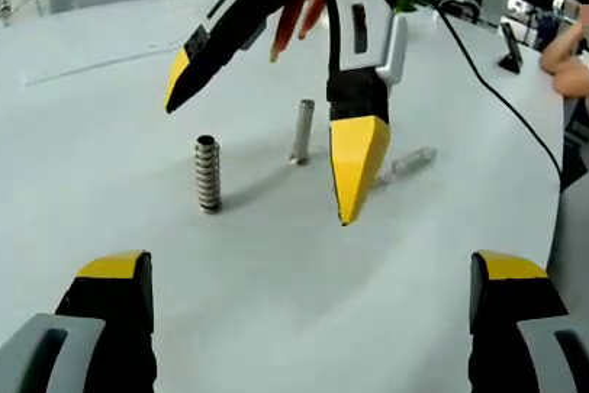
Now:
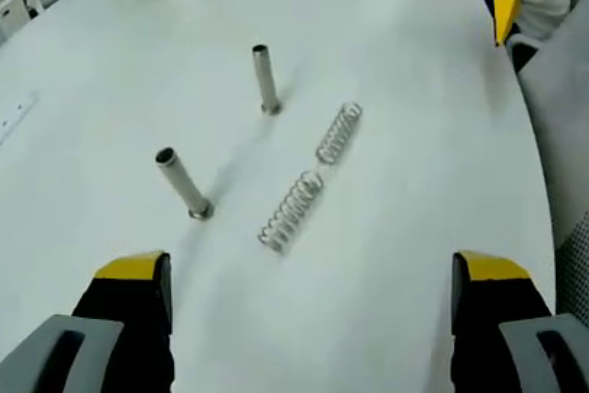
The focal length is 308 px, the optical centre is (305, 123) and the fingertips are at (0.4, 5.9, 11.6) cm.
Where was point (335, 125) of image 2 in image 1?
[410, 157]
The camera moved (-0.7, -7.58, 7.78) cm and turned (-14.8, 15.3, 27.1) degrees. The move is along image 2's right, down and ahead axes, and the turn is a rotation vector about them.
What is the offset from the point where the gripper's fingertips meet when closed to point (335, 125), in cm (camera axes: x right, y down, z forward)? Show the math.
Match in image 1: (410, 157)
Lens distortion: small
Corrected for the turn = (410, 157) rotated by (14.8, -15.3, -27.1) degrees = (313, 48)
Shift in y = 48 - 125 = -77 px
Pixels from centre = 48 - 123 = -75 px
Depth = (focal length * move down - pixels from centre * move ahead) / shift = (308 * (-7.58) - (-75) * 7.78) / (-77) = (-2334.64 - (-583.5)) / (-77) = -1751.14 / (-77) = 22.7 cm
Right of the camera = (x - centre x) * depth / focal length = (335 - 305) * 22.7 / 308 = 2.2 cm
Down from the camera = (y - centre y) * depth / focal length = (125 - 123) * 22.7 / 308 = 0.1 cm
From the fingertips = (right, down, depth) - fingertips = (2.2, 0.1, 22.7) - (0.4, 5.9, 11.6) = (1.8, -5.8, 11.1) cm
Between the fingers? no
